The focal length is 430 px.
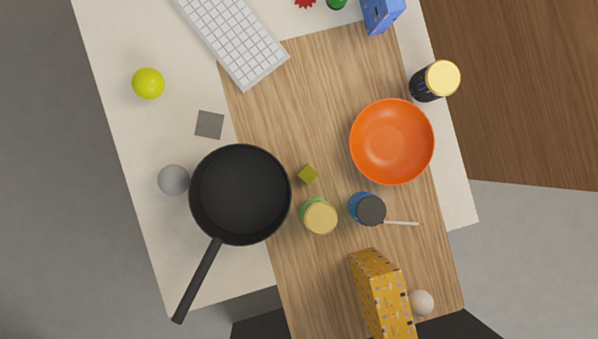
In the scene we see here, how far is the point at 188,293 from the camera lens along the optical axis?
808mm

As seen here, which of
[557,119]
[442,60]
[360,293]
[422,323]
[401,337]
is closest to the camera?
[401,337]

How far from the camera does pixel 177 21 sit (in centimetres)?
92.6

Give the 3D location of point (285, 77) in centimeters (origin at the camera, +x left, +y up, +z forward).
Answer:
(2.9, 20.3, 94.5)

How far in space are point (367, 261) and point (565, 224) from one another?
1.359m

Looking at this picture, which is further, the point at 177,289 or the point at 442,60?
the point at 177,289

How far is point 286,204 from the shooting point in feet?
2.934

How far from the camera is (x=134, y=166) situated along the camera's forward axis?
92.7 cm

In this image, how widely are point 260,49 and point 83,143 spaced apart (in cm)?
105.8

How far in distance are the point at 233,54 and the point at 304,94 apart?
0.569ft

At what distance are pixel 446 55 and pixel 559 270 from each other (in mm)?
1051

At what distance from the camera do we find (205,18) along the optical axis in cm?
91.3

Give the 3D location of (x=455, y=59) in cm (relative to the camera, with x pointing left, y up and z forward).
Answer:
(-53.0, 37.2, 145.8)

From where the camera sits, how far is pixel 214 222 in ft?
3.076

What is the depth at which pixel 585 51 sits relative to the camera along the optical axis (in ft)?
2.963

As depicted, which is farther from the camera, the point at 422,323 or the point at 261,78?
the point at 422,323

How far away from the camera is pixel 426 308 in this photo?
0.923m
